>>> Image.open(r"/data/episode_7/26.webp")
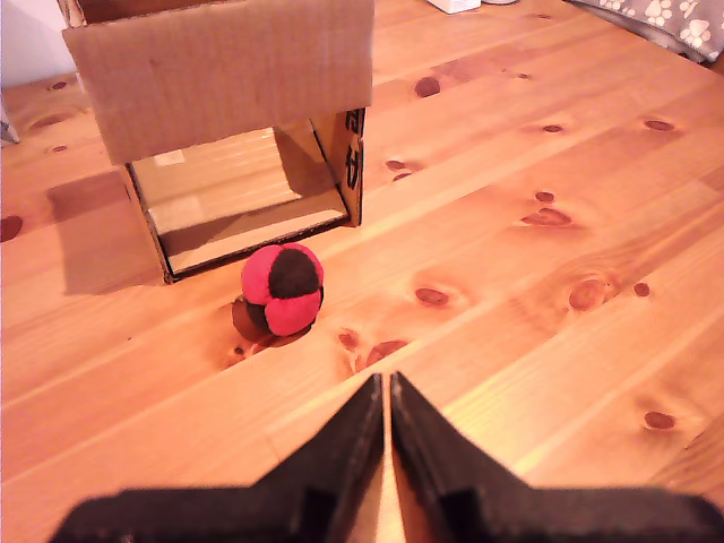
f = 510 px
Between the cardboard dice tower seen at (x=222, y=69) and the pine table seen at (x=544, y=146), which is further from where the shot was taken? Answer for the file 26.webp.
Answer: My answer is the pine table.
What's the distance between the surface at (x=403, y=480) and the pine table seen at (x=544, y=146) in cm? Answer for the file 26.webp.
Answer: Around 44.1 cm, point to point.
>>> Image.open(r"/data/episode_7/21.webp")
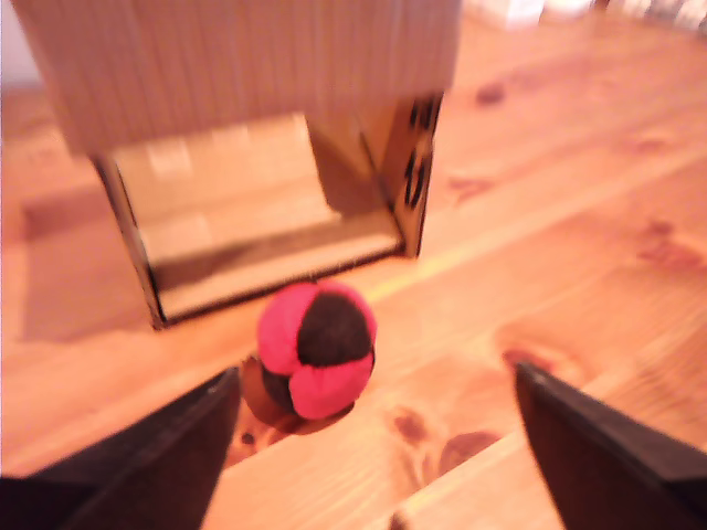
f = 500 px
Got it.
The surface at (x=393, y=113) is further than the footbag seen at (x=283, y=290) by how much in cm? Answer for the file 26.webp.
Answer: That's about 21.3 cm.
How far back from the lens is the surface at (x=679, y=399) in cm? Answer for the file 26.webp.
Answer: Roughly 30.7 cm from the viewpoint.
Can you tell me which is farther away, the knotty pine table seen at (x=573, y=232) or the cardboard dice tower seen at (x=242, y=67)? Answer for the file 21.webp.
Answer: The knotty pine table is more distant.
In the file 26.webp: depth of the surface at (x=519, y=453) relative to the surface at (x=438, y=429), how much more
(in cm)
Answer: 18.7 cm, approximately.
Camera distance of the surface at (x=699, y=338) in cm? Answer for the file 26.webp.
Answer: 33.7 cm, roughly.
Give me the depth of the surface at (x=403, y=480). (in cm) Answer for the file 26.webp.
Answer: Around 10.0 cm.
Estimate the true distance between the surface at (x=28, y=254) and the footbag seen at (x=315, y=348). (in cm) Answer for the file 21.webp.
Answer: My estimate is 20.6 cm.
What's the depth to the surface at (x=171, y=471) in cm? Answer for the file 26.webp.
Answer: The surface at (x=171, y=471) sits about 27.1 cm away.
